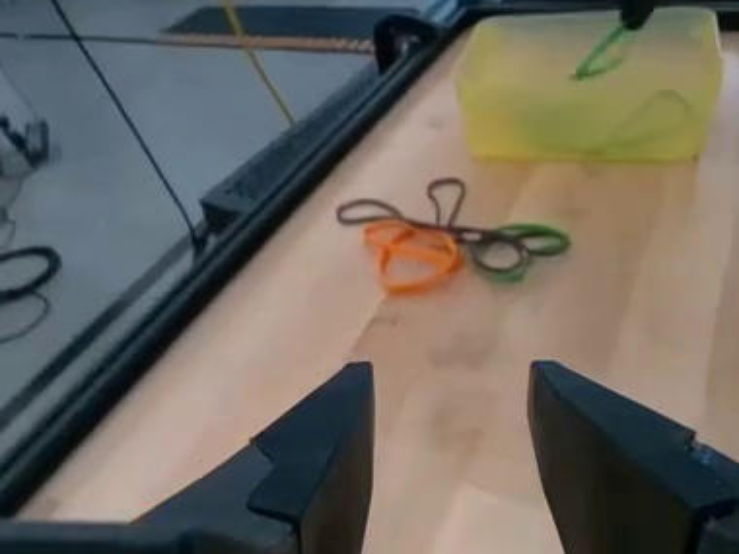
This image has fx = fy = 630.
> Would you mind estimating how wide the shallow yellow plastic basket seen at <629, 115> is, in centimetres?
17.8 cm
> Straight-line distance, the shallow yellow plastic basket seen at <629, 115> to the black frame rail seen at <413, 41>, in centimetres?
29.6 cm
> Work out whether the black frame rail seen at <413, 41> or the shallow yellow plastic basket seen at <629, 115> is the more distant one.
The black frame rail
